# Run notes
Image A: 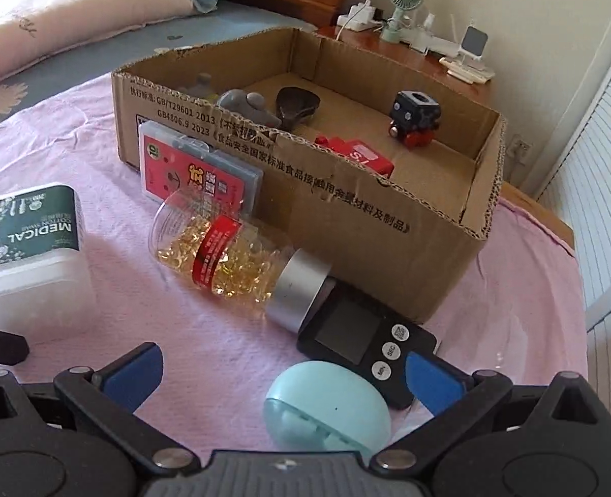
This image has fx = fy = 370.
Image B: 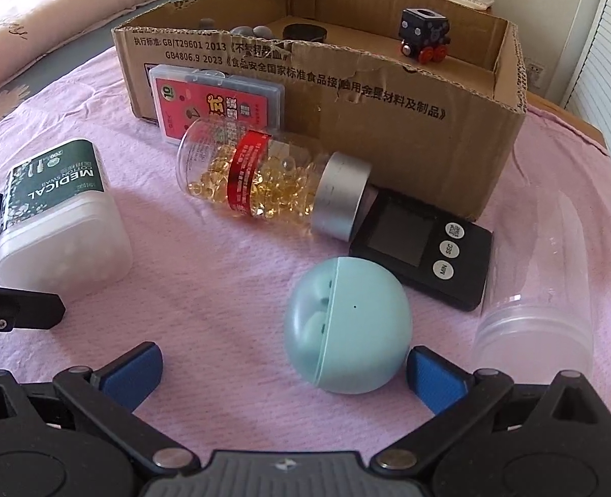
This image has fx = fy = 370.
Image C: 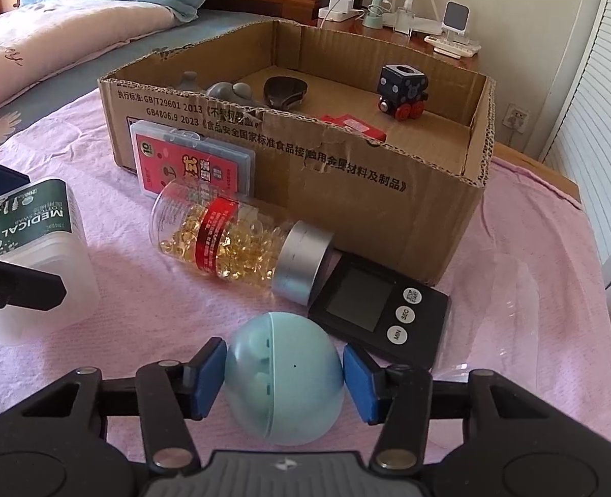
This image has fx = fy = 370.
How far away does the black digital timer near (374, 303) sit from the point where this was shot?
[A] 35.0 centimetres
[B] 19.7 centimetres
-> [B] 19.7 centimetres
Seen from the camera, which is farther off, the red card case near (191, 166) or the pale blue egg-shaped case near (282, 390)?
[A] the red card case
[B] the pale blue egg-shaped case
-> [A] the red card case
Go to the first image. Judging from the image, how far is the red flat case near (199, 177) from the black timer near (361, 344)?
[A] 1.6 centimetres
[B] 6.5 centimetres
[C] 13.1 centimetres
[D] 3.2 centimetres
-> [C] 13.1 centimetres
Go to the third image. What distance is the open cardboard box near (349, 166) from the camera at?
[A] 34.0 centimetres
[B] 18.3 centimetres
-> [B] 18.3 centimetres
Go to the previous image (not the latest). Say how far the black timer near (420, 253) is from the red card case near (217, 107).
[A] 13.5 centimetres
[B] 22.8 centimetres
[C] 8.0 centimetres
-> [A] 13.5 centimetres
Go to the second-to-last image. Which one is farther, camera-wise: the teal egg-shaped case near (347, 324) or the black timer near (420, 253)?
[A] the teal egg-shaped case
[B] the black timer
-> [B] the black timer
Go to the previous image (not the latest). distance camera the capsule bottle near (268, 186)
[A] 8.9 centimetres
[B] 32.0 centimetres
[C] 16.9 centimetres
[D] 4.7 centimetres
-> [C] 16.9 centimetres
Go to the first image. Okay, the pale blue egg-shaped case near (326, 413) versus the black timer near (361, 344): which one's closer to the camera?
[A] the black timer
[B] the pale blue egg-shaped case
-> [B] the pale blue egg-shaped case
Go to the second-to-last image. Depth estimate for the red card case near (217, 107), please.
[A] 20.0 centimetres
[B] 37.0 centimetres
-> [A] 20.0 centimetres
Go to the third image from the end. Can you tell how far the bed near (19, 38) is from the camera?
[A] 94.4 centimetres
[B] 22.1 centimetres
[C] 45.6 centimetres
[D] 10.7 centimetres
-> [C] 45.6 centimetres
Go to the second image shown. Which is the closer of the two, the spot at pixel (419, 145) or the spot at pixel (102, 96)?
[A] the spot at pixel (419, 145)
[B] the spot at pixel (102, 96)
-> [A] the spot at pixel (419, 145)
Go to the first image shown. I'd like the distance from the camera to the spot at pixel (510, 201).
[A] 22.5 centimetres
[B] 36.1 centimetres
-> [B] 36.1 centimetres
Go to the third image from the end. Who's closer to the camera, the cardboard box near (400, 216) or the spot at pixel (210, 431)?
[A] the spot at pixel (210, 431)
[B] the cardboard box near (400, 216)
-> [A] the spot at pixel (210, 431)
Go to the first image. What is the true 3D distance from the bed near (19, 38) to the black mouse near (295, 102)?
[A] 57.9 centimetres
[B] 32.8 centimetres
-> [A] 57.9 centimetres
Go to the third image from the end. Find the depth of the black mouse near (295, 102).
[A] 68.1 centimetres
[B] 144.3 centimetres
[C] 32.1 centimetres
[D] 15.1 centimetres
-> [C] 32.1 centimetres
